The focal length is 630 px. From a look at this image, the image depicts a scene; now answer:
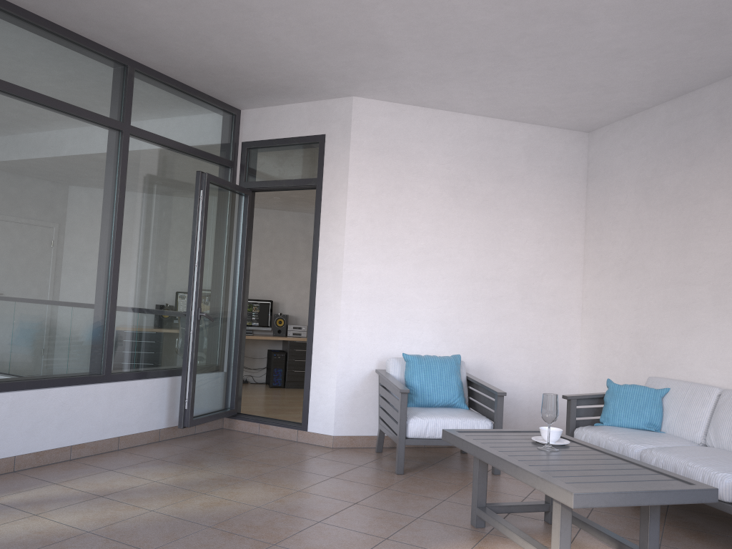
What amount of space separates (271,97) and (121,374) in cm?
258

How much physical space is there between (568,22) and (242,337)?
3.72 metres

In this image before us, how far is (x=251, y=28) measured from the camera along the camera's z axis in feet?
13.4

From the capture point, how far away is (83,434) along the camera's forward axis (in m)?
4.40

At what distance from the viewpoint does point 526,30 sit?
3888mm

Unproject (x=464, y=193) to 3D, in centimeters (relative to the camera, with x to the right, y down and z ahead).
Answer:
(86, -71, 555)

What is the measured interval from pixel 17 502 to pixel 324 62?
3.38 meters

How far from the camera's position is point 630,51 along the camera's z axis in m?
4.10

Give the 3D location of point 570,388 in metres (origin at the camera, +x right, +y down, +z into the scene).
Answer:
(1.86, 1.04, 5.78)

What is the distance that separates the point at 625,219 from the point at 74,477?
15.0 feet

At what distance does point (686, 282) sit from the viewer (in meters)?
4.67

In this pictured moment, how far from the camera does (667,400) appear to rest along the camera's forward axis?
442cm

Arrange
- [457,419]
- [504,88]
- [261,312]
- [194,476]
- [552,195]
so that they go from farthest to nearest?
[261,312]
[552,195]
[504,88]
[457,419]
[194,476]

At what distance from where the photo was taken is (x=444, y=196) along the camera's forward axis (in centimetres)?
549

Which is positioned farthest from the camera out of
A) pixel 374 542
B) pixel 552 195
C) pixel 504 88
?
pixel 552 195

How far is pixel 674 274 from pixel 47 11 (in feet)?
15.5

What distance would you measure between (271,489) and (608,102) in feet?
12.7

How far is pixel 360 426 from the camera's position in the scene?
5.20m

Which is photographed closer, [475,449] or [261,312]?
[475,449]

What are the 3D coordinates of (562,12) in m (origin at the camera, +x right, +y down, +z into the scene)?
(1.12, -1.50, 3.63)

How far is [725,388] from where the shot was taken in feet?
14.0

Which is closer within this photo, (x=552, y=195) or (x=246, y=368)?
(x=552, y=195)

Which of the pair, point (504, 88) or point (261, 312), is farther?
point (261, 312)
